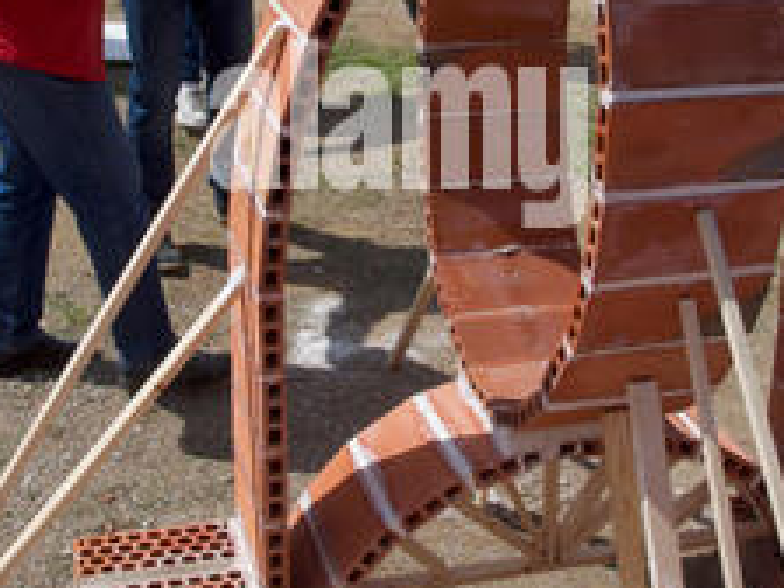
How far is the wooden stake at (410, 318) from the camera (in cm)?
419.3
